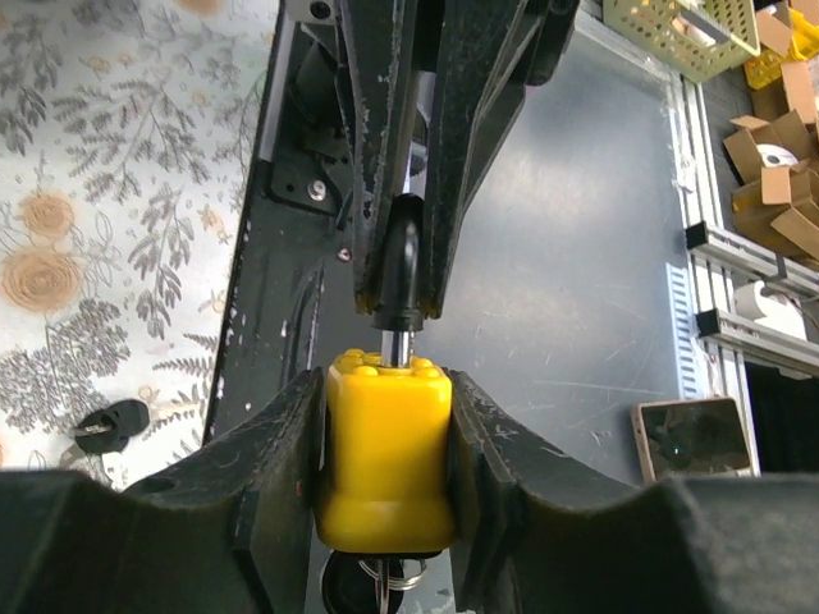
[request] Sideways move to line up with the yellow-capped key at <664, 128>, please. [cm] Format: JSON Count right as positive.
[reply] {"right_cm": null}
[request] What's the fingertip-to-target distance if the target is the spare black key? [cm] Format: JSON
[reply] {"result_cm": 23.4}
